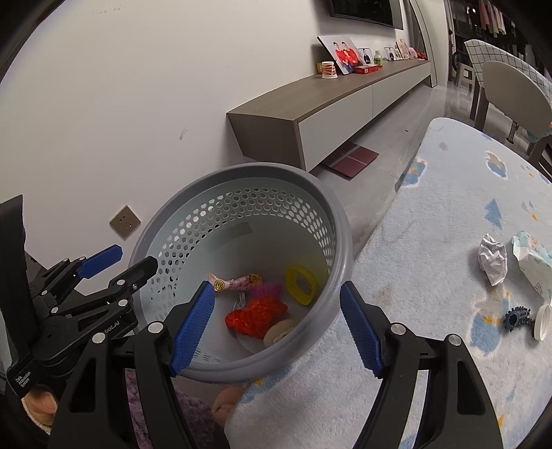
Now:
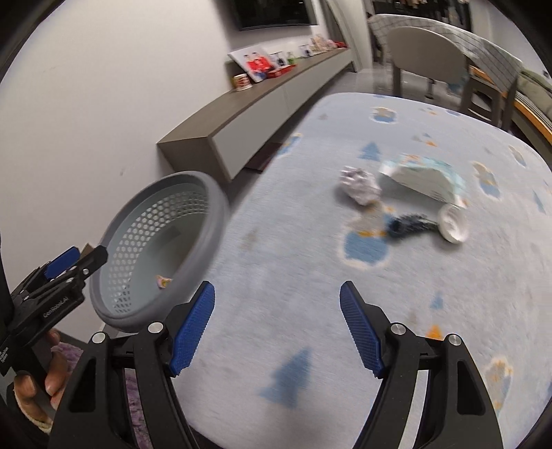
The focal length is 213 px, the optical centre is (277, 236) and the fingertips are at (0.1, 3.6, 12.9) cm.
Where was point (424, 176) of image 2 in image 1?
[539, 268]
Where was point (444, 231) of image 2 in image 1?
[537, 329]
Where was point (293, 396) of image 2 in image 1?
out of view
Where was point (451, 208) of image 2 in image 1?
[546, 307]
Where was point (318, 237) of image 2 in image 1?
[452, 315]
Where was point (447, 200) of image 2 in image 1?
[545, 296]
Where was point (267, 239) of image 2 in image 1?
[403, 306]
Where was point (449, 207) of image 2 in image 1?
[545, 306]
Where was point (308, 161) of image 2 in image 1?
[441, 204]
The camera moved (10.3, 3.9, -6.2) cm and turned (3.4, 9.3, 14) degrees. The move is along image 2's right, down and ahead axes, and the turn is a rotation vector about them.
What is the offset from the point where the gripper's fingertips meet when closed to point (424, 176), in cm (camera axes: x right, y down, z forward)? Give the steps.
In image 1: (539, 268)
Lens distortion: too large to triangulate
Depth by eye: about 18.7 cm
Right of the camera: about 16.3 cm
Down from the camera: about -6.6 cm
Offset = (right, down, depth) - fingertips = (16.3, -6.6, 18.7) - (0.1, 3.6, 12.9) = (16.2, -10.2, 5.8) cm
Between the fingers? no
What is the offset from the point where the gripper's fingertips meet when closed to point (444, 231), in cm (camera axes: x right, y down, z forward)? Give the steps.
In image 1: (537, 329)
Lens distortion: too large to triangulate
Depth by eye: about 16.7 cm
Right of the camera: about 17.1 cm
Down from the camera: about -0.4 cm
Offset = (right, down, depth) - fingertips = (17.1, -0.4, 16.7) - (0.1, 3.6, 12.9) = (17.0, -4.0, 3.8) cm
Between the fingers? no
